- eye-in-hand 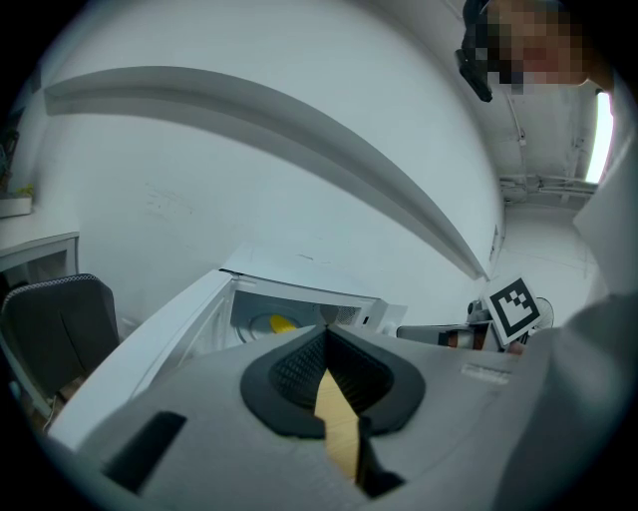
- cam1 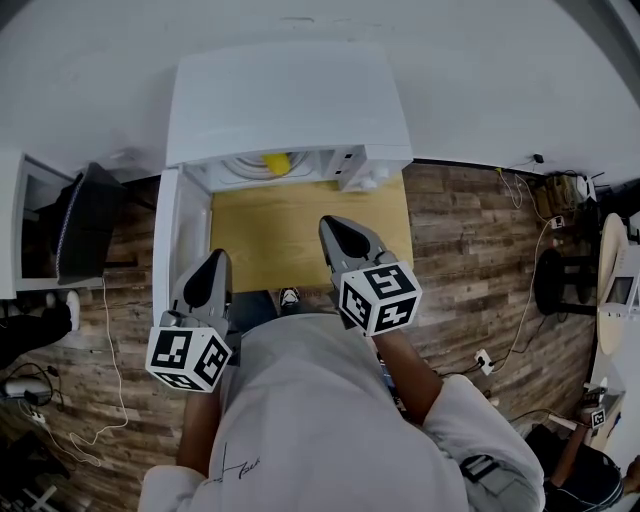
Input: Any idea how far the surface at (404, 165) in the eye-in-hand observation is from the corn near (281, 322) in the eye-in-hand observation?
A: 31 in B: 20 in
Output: A
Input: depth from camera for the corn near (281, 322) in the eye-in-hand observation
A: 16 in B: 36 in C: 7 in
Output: A
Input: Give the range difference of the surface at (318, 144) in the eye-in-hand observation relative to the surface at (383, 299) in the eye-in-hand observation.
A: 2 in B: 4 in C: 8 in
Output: C
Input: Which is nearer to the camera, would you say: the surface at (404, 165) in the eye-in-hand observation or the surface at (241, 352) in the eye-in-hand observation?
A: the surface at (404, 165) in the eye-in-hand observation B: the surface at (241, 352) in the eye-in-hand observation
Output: B
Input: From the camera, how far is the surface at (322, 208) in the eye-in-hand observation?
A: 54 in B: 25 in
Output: B
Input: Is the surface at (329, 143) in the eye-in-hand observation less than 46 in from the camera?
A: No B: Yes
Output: B
